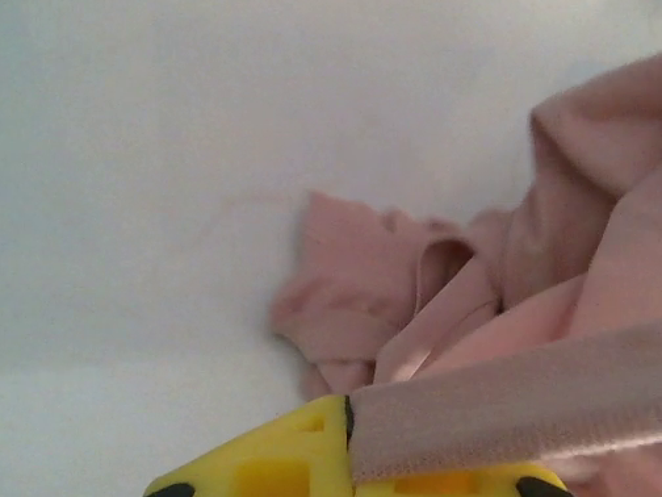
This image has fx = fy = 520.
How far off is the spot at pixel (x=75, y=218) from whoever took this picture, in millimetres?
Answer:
292 millimetres
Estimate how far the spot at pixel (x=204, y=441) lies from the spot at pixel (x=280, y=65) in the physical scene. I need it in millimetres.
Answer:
261 millimetres
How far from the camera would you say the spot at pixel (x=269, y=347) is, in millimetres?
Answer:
288 millimetres
